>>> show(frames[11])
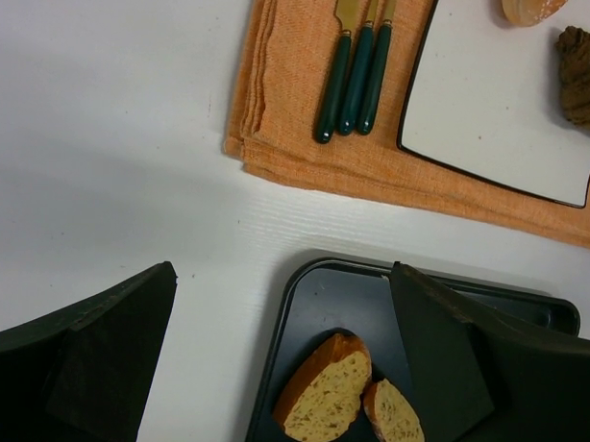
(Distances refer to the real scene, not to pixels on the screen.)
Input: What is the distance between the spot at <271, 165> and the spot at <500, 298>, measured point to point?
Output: ~28.6 cm
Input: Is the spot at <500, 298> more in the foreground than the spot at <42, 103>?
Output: nope
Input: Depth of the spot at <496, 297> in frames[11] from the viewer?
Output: ~38.8 cm
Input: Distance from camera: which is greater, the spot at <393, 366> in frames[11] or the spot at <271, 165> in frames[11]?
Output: the spot at <393, 366> in frames[11]
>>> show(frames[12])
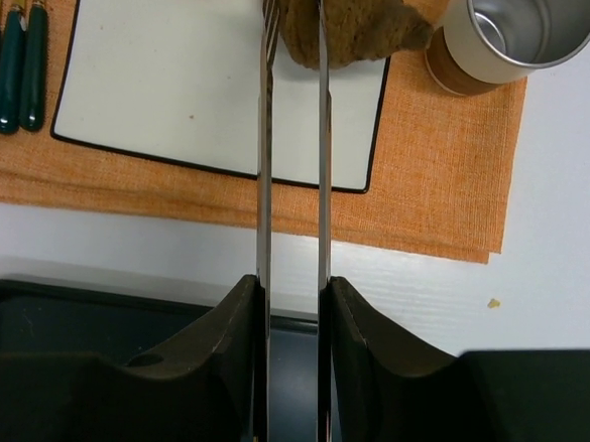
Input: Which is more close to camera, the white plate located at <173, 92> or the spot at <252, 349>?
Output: the spot at <252, 349>
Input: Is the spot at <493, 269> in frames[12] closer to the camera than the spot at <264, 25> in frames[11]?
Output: nope
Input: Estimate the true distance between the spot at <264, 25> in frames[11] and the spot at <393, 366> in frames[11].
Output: ~32.8 cm
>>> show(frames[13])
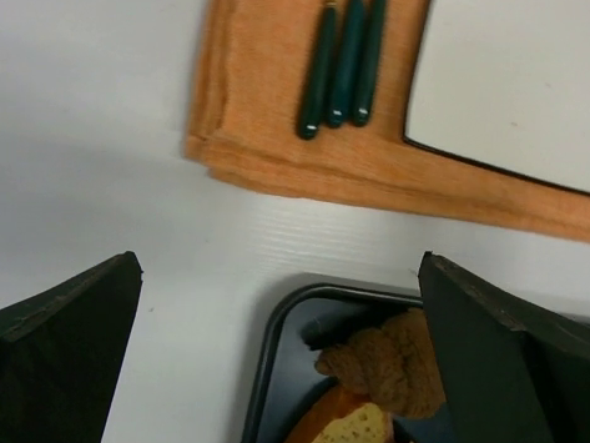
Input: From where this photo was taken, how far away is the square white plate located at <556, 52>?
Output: ~32.7 cm
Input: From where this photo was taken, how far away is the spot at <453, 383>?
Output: ~12.0 cm
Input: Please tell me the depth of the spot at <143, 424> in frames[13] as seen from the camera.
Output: ~33.2 cm
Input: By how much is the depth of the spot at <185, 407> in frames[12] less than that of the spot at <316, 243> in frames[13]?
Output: 27.6 cm
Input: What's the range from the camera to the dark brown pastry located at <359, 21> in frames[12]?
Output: ~22.4 cm
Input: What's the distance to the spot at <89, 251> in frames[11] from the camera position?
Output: ~27.9 cm
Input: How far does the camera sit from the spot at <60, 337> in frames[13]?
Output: ~10.3 cm
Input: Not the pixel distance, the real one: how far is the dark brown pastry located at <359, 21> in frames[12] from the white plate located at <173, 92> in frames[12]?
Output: ~13.3 cm
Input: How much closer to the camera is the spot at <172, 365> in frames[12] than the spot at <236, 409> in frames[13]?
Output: 27.3 cm
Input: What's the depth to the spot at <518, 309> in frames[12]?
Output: ~31.0 cm
